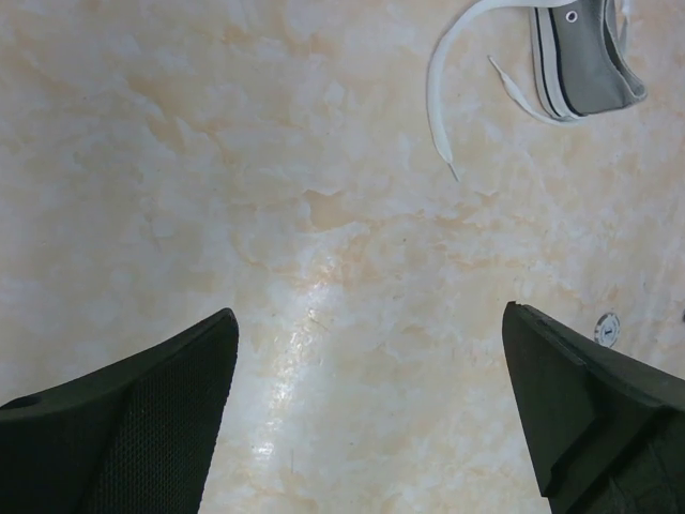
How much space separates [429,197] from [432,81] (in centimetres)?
8.9

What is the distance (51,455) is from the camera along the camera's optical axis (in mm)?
64

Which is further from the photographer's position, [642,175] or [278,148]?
[642,175]

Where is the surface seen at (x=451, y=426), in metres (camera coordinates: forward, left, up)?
(0.409, -0.098, -0.153)

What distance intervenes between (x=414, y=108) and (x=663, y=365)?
0.471 m

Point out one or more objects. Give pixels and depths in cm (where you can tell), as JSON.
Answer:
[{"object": "looping lace", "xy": [432, 91]}, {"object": "shoe", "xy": [583, 64], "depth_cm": 36.4}]

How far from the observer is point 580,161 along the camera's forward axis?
434 mm

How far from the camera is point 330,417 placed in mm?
355

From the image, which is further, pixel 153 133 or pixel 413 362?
pixel 413 362

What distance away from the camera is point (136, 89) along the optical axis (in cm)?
27.1

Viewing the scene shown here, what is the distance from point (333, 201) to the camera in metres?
0.332

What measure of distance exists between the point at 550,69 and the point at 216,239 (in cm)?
31.1

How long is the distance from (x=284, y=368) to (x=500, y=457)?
0.254 meters

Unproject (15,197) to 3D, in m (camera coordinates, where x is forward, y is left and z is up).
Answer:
(0.255, 0.173, 0.032)

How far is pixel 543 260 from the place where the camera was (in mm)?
430

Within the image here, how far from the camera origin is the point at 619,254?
480 mm

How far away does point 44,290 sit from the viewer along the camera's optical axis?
0.875 ft
